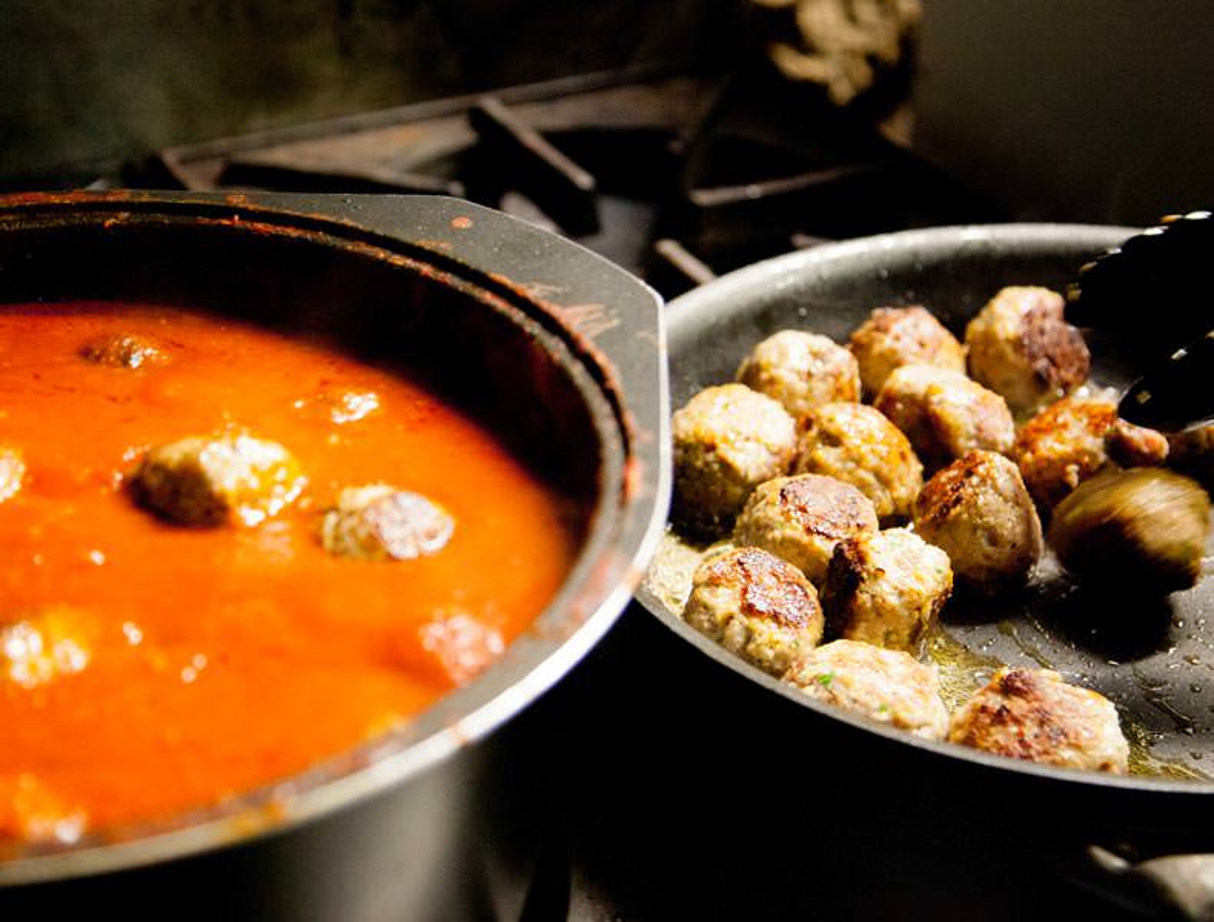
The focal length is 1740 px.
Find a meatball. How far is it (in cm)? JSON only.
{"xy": [1042, 723], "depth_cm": 42.6}
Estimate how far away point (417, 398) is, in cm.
42.8
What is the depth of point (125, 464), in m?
0.400
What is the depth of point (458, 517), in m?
0.390
